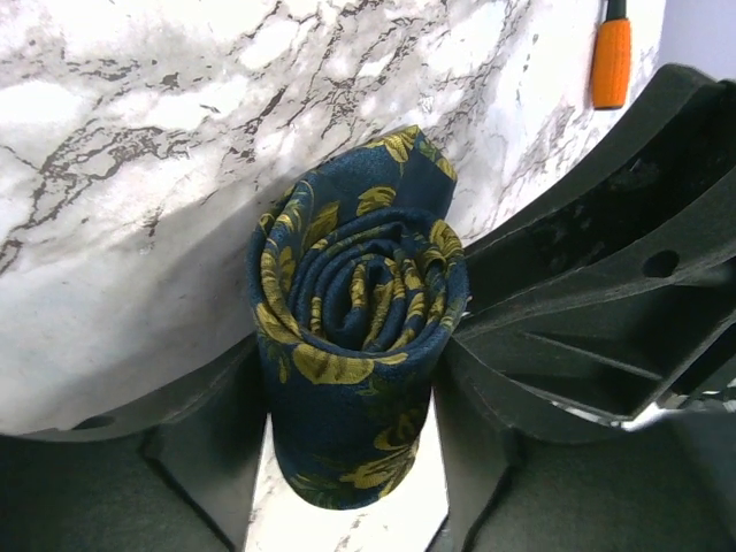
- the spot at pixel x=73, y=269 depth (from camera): 11 cm.
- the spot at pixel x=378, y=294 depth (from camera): 14 cm.
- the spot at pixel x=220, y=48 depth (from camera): 12 cm.
